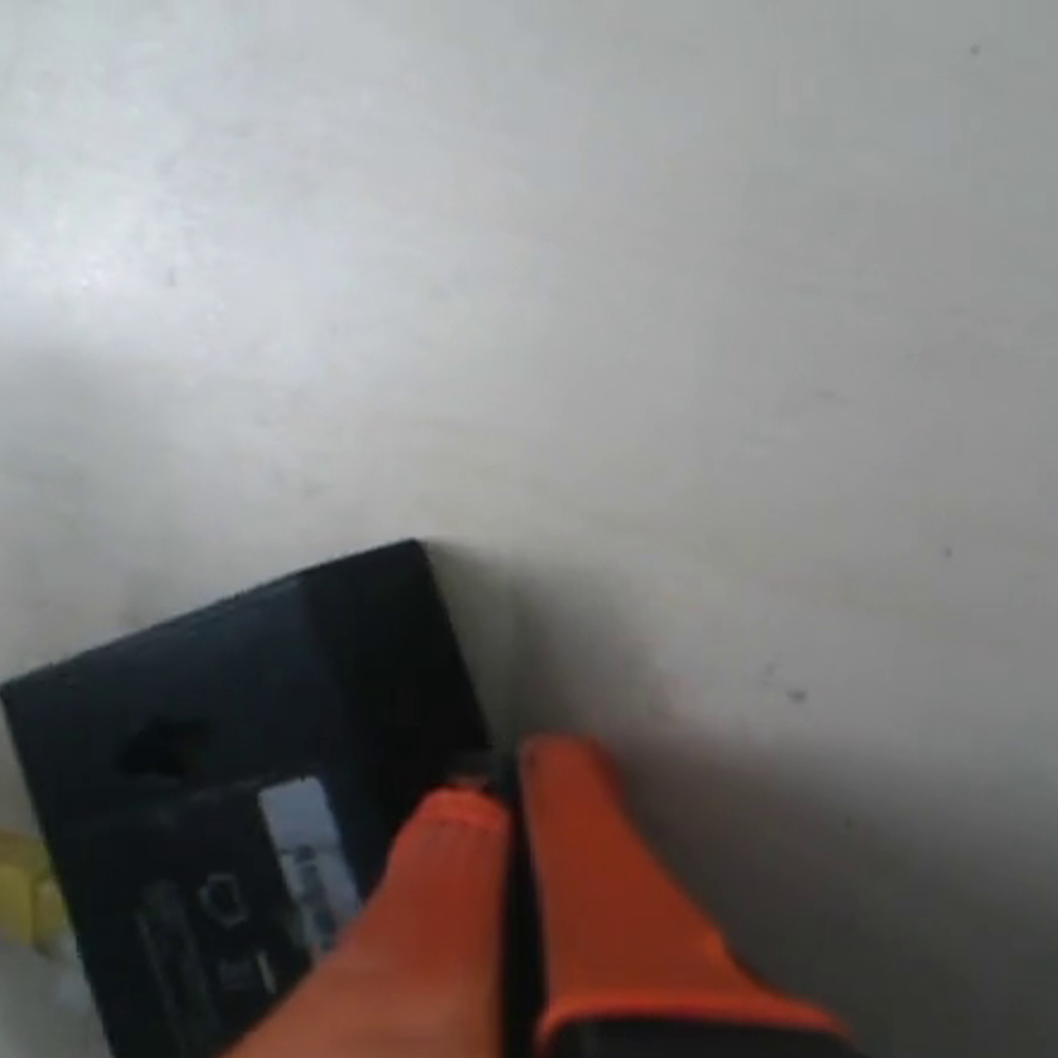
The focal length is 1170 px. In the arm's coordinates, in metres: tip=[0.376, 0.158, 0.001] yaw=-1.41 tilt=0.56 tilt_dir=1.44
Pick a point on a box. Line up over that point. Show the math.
Box: pixel (223, 741)
Where the gripper would land: (625, 768)
Offset right in the image ≈ -0.029 m
Offset up in the image ≈ 0.011 m
Image right, in the arm's axes = (cos(yaw), sin(yaw)) = (cos(-1.41), sin(-1.41)) = (0.160, -0.987)
Image up, in the arm's axes = (-sin(yaw), cos(yaw)) = (0.987, 0.160)
Move = offset right * image right + offset up * image up = -0.029 * (0.160, -0.987) + 0.011 * (0.987, 0.160) = (0.006, 0.030) m
New position = tip + move = (0.376, 0.158) + (0.006, 0.030) = (0.382, 0.188) m
Length of the move = sqrt(0.006^2 + 0.030^2) = 0.031 m
Lined up already (within 0.02 m)? 0.031 >= 0.02, so no
